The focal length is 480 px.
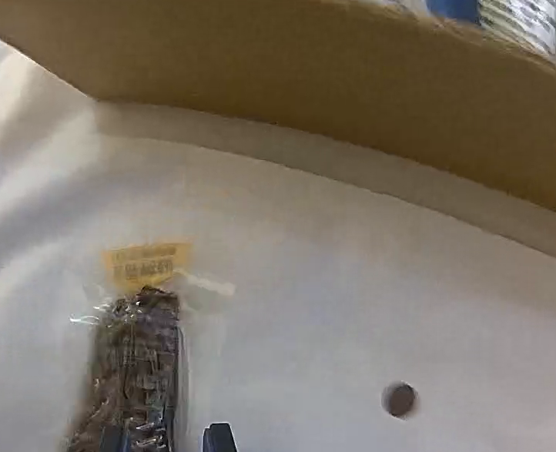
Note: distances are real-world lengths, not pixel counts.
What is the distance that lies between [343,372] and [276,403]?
0.070 ft

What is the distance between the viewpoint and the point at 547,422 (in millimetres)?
117

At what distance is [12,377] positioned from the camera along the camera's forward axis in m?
0.14

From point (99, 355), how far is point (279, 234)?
6.7cm

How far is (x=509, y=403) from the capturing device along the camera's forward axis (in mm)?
121

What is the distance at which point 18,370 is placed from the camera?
5.47 inches

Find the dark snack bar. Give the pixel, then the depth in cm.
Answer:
[136,416], 12.1 cm

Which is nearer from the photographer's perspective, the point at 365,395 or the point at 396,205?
the point at 365,395

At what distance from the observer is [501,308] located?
0.433 feet

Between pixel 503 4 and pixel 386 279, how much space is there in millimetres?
99

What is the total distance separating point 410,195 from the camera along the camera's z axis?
148mm

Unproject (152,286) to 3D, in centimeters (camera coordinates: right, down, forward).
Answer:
(-3.9, 1.9, 14.5)

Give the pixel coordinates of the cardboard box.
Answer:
(340, 85)

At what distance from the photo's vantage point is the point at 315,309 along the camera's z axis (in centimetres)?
13.8

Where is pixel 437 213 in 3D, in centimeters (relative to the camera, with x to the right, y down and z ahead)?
(5.1, -0.5, 14.5)

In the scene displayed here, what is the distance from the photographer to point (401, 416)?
123 mm

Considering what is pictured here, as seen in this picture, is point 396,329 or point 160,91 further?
point 160,91

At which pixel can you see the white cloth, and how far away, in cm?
[494,424], 11.9 cm

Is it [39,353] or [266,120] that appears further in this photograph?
[266,120]

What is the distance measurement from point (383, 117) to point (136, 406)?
109mm
